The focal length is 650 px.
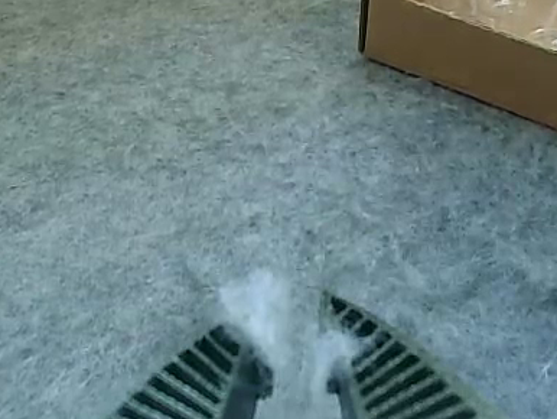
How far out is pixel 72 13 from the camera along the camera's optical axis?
35.6 cm

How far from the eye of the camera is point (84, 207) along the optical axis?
262 millimetres

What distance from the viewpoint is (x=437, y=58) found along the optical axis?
0.294 meters

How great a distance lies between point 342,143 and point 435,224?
0.057m

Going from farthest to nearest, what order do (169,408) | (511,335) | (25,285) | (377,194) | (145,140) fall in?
(145,140) > (377,194) > (25,285) > (511,335) > (169,408)

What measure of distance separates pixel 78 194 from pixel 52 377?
0.081 meters

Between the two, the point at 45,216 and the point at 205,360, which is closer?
the point at 205,360

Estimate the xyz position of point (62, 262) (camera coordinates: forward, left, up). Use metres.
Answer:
(0.245, 0.079, -0.019)

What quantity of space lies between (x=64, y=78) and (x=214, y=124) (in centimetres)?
8.3

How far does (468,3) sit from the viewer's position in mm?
345

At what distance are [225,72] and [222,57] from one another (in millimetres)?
13

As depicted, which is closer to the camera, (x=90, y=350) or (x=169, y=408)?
(x=169, y=408)

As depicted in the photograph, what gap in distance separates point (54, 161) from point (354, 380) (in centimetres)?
21.0

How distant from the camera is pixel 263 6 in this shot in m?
0.356

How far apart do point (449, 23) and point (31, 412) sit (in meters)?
0.219

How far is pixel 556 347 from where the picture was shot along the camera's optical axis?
214 mm

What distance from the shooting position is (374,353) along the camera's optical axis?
111mm

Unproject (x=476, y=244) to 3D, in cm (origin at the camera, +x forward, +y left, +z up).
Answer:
(24.2, -7.5, -1.3)

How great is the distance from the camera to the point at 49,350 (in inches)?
8.68

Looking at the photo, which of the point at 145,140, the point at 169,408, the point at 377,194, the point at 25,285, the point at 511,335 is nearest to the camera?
the point at 169,408

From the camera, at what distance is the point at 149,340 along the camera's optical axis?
221 millimetres

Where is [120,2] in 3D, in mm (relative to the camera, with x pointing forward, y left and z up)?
(362, 86, 114)

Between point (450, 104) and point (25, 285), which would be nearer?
point (25, 285)
